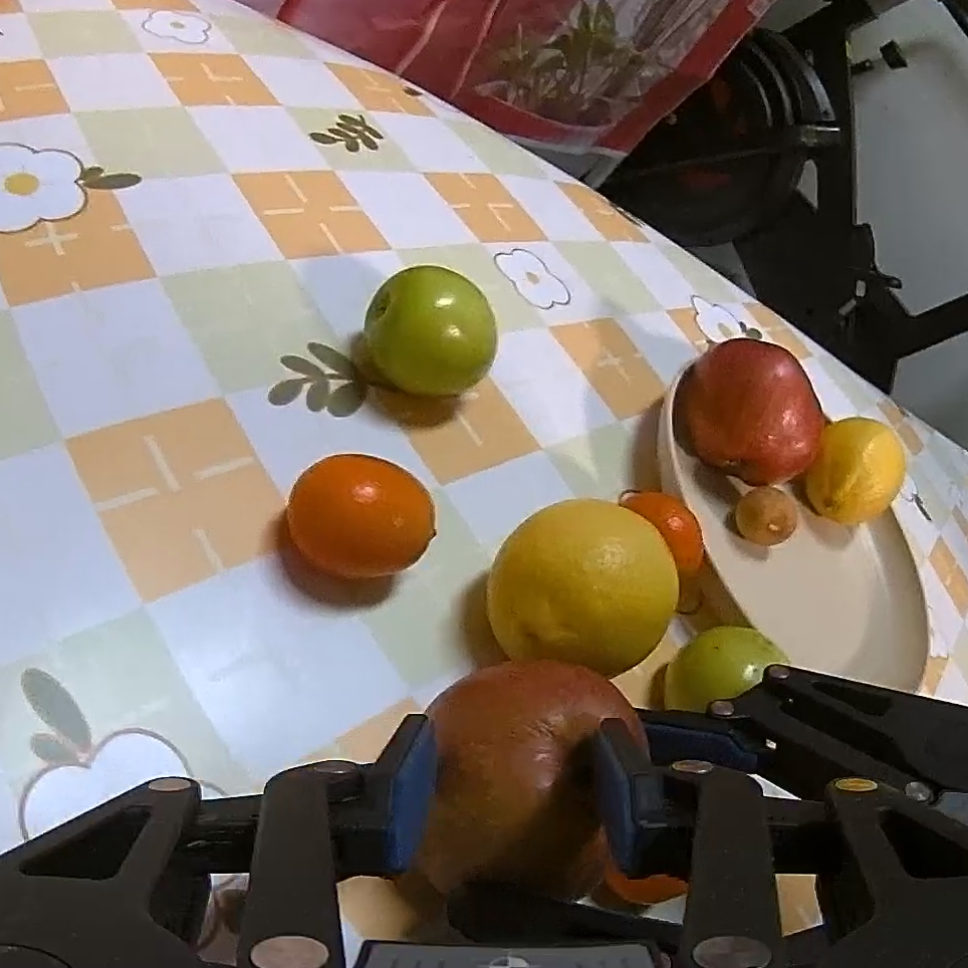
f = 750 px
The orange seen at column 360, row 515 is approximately 4.1 centimeters in width.
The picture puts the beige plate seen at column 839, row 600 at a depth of 36.2 centimeters.
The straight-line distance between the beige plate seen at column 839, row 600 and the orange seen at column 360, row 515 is 26.9 centimeters.
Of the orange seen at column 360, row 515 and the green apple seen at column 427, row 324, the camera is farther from the green apple.
